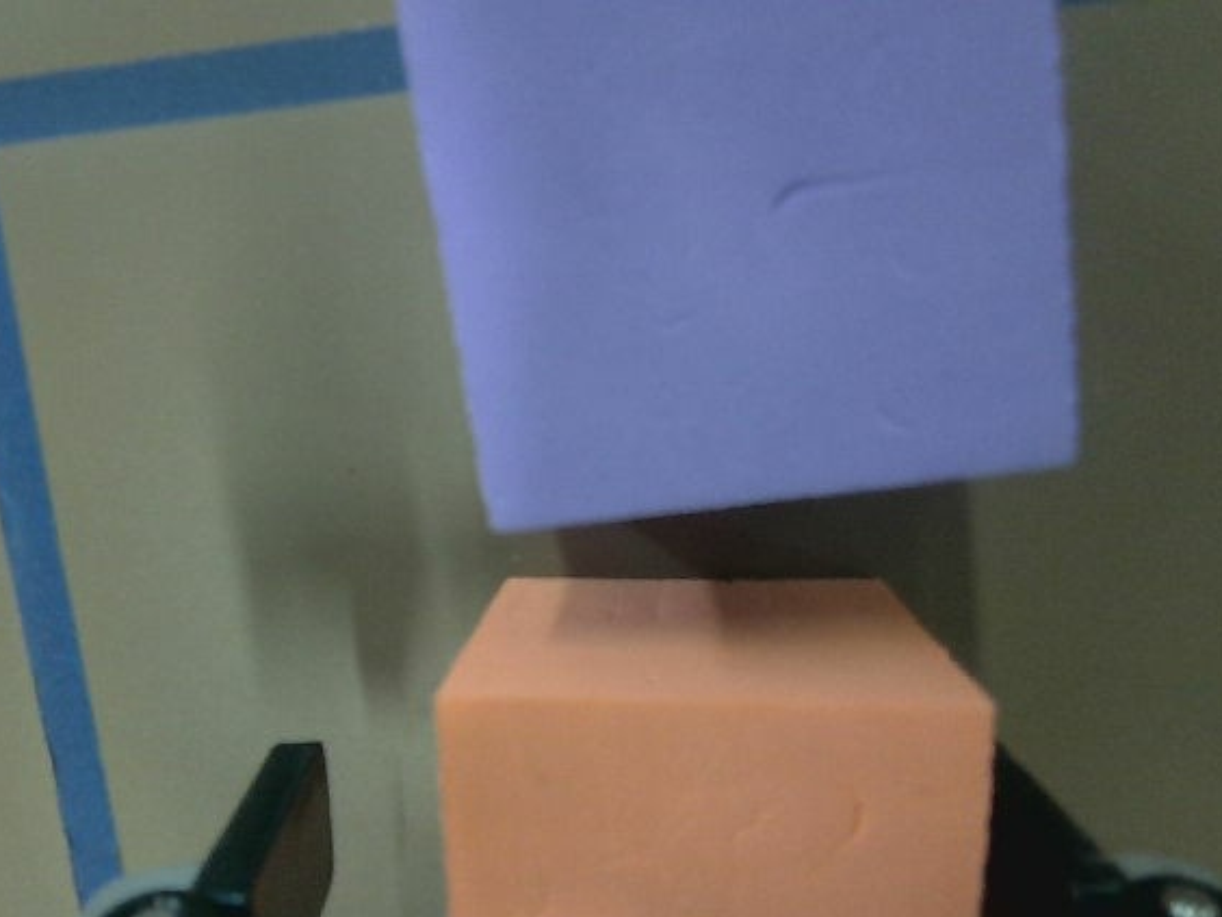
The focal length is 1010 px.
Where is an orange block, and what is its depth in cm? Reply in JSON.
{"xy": [718, 790], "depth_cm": 11.3}
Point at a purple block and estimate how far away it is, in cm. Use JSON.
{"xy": [755, 248], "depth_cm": 9.9}
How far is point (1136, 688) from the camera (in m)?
0.17
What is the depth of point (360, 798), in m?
0.18
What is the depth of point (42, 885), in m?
0.19
